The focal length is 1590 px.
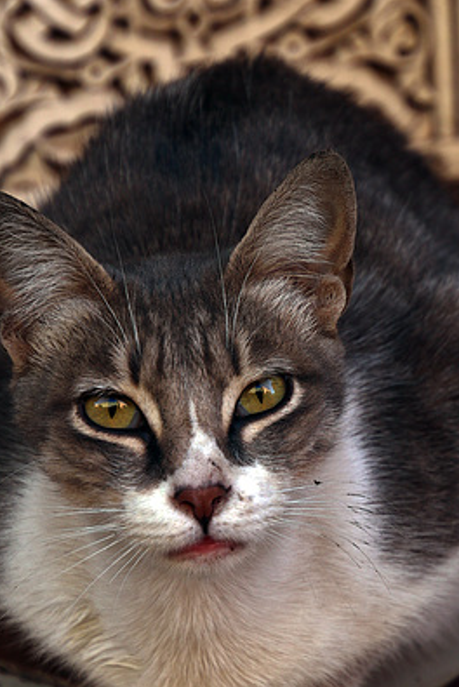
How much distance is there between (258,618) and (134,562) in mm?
187

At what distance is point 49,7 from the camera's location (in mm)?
3890

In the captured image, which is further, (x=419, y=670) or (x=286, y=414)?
(x=419, y=670)

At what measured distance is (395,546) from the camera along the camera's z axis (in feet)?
7.38

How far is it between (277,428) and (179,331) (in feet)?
0.57

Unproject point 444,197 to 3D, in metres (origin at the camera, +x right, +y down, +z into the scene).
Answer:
(0.41, -0.28, 3.06)

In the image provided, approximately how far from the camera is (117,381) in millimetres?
1976

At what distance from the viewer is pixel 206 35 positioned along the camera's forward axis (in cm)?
401

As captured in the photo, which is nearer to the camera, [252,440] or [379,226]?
[252,440]

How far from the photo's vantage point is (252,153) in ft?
8.70

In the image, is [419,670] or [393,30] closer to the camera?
[419,670]

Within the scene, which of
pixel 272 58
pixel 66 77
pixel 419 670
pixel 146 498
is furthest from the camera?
pixel 66 77

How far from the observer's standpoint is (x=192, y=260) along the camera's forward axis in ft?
7.05

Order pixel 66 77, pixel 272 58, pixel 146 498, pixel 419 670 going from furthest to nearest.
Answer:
pixel 66 77
pixel 272 58
pixel 419 670
pixel 146 498

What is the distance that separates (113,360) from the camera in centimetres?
199

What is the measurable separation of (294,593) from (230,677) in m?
0.14

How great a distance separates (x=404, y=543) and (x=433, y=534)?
6 cm

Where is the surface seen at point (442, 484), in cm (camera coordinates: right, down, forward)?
(31, 20, 231)

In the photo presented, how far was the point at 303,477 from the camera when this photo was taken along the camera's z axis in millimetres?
2041

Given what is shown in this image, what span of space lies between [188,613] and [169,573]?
7 centimetres

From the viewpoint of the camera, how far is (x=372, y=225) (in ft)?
8.50

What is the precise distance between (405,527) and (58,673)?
665mm

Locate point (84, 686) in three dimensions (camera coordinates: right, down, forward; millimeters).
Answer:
(-217, 513, 2390)
